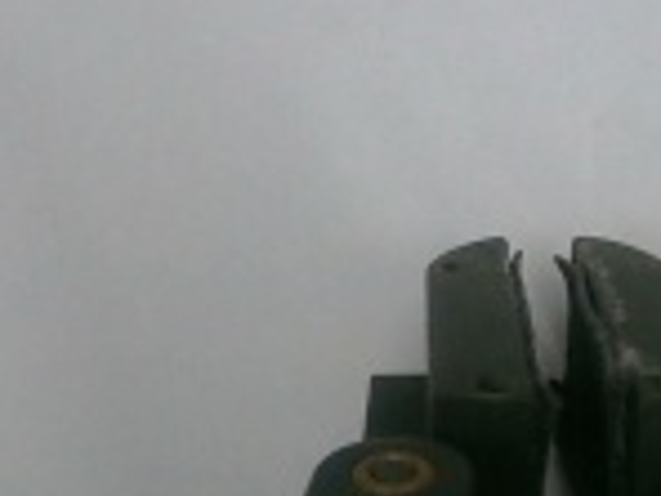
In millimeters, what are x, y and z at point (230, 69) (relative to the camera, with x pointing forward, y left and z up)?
(131, 12, 22)

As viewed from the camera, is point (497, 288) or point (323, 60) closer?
point (497, 288)

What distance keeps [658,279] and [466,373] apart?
0.077 feet

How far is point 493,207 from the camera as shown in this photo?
11.6cm

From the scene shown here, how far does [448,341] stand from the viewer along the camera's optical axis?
0.085 m

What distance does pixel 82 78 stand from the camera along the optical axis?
0.135 m

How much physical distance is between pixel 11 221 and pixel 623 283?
0.079 metres

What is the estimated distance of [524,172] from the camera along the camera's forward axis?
0.382ft

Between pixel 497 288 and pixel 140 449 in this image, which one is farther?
pixel 140 449

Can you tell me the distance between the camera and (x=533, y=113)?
11.9cm

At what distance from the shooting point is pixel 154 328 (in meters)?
0.122

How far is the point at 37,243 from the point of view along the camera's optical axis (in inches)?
5.09

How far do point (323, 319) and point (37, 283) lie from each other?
1.46 inches

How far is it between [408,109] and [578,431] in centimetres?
5.1

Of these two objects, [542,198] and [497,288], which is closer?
[497,288]

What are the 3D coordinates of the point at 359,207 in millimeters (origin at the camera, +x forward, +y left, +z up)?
(120, -4, 5)

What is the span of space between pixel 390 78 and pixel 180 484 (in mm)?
56

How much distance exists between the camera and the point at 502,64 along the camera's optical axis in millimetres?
122

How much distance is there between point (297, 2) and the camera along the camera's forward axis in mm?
131

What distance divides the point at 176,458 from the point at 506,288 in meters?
0.047

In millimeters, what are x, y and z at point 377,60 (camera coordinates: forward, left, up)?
(126, -6, 23)
